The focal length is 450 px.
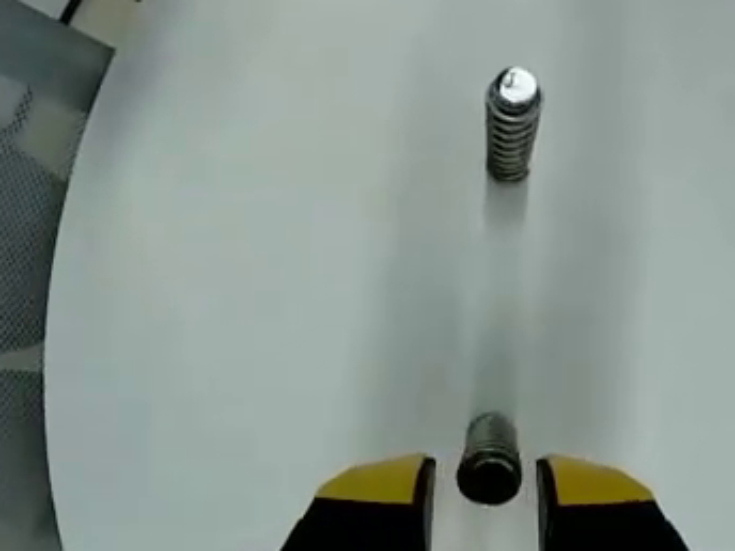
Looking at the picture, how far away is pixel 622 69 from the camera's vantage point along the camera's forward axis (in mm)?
157

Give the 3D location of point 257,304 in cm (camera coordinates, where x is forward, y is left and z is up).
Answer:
(18.0, 4.5, -1.2)

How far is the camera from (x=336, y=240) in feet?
0.58

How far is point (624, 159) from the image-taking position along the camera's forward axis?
151mm

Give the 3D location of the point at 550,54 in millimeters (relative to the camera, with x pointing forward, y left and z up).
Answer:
(166, -74, 96)

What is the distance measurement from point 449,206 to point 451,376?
63 millimetres

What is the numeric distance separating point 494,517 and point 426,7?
0.722 feet

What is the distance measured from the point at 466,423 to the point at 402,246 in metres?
0.07

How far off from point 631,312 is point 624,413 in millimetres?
37

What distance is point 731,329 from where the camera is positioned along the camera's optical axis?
130 millimetres

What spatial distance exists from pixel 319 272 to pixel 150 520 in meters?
0.15

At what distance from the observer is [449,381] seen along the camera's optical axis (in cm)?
15.6

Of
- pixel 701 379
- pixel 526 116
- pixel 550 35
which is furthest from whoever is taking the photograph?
pixel 550 35

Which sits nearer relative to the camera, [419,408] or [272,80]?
[419,408]

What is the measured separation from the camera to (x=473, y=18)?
0.18 metres

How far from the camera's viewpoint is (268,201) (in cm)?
18.7

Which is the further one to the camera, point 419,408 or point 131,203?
point 131,203

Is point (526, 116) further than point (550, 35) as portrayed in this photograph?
No

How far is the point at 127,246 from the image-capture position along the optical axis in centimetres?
20.6

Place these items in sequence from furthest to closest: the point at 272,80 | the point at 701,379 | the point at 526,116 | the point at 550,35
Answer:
1. the point at 272,80
2. the point at 550,35
3. the point at 701,379
4. the point at 526,116

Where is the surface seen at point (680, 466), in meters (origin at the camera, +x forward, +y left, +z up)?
(0.128, -0.112, -0.074)

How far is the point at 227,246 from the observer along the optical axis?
0.618 ft

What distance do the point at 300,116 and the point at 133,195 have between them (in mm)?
98
